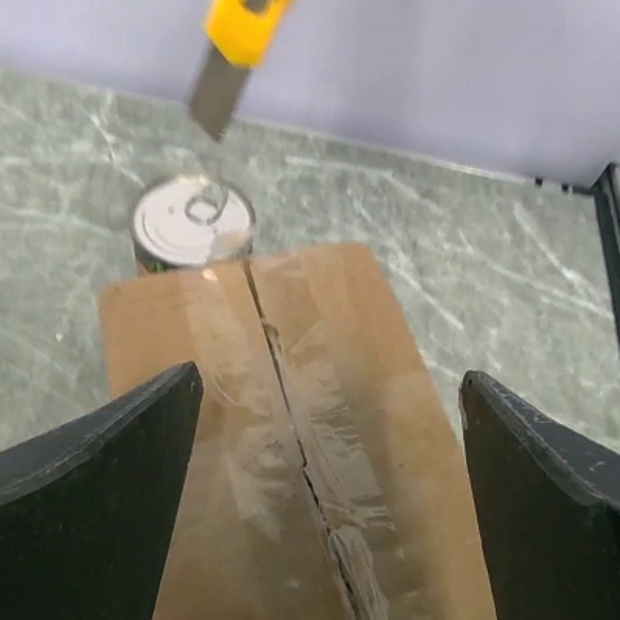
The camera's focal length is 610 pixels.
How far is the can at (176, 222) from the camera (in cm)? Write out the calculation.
Real size ≈ 7.4 cm
Edges: (130, 227), (254, 214)
Size in the image = √((254 − 130)² + (227 − 214)²) = 125 px
Distance from the camera = focal length × real size / size in the image = 610 × 7.4 / 125 = 36.1 cm
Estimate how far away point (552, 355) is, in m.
0.50
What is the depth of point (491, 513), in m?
0.12
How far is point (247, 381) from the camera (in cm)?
19.1
